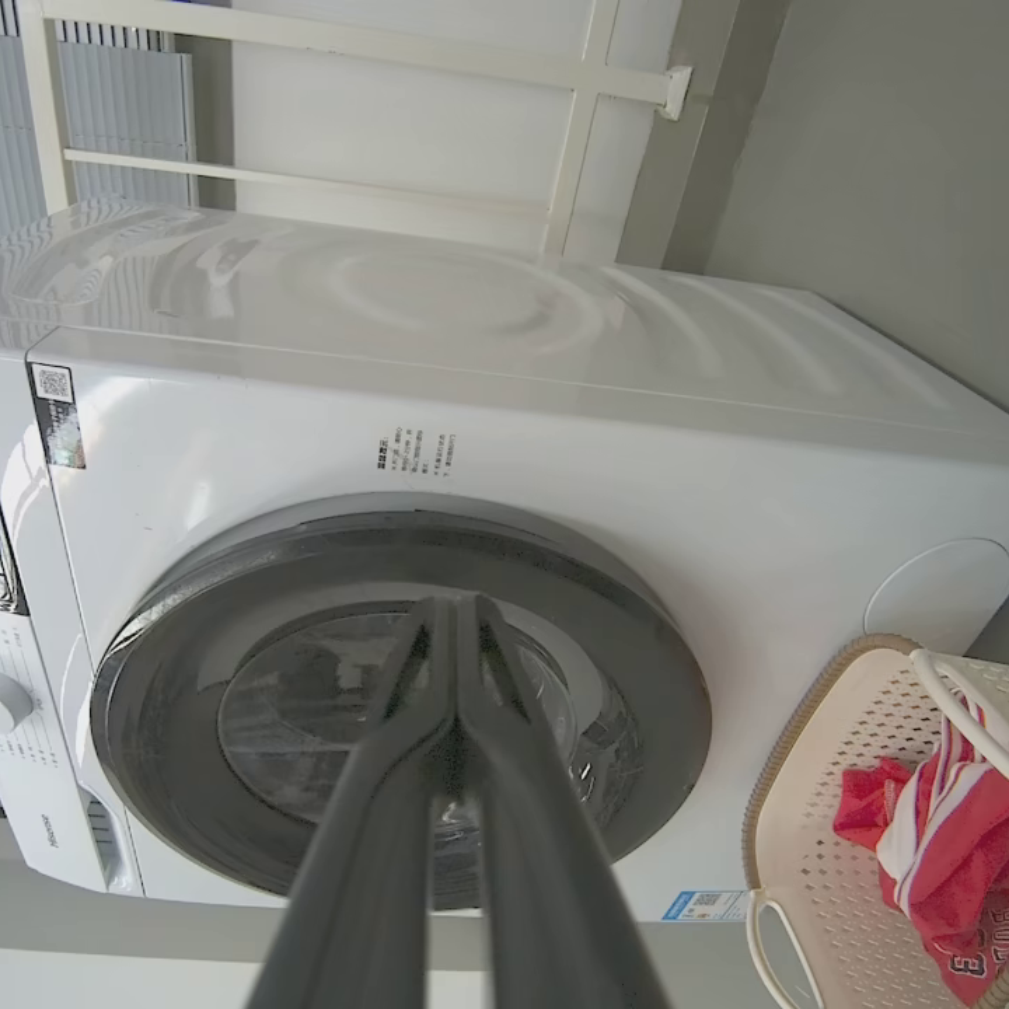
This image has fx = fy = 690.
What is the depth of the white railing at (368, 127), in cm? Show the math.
Actual size ≈ 85.5 cm
Endpoints: (35, 127), (592, 127)
Size in the image = 592 - 35 = 557 px
Depth = focal length · actual size / size in the image = 690 · 85.5 / 557 = 105.9 cm
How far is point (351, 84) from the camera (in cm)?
117.2
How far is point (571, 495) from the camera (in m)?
0.455
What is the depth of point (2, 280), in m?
0.500
